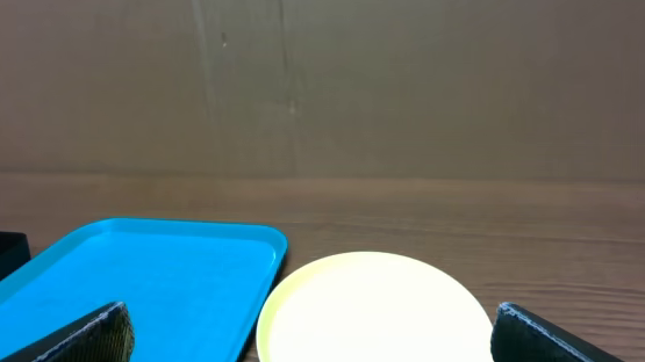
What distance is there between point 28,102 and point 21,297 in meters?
0.495

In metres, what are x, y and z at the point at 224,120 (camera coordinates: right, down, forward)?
(-0.169, -0.105, 0.646)

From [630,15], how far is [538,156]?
0.200m

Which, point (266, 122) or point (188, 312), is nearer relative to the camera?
point (188, 312)

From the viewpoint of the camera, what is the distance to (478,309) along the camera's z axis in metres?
0.307

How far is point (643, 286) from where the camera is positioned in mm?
361

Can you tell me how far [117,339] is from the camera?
87 millimetres

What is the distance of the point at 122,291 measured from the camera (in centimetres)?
39.3

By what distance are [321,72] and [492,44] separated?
0.242 meters

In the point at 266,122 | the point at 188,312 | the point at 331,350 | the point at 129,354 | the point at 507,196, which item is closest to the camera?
the point at 129,354

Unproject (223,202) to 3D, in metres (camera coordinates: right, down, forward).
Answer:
(-0.155, 0.033, 0.585)

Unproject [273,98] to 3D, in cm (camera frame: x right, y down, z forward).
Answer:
(-8.0, -13.5, 61.3)

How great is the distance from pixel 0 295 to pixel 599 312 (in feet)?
1.926

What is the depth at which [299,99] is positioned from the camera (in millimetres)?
605

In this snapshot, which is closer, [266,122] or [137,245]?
[137,245]

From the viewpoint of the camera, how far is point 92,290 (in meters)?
0.397

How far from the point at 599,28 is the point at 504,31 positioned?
0.110 m

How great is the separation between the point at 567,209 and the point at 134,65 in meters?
0.700

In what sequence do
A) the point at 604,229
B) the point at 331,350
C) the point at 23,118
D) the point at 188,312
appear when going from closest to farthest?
the point at 331,350 → the point at 188,312 → the point at 604,229 → the point at 23,118

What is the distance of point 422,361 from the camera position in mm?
290

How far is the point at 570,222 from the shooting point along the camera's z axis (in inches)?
18.49

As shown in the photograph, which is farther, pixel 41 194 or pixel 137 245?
pixel 41 194

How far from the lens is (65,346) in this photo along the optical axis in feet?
0.225
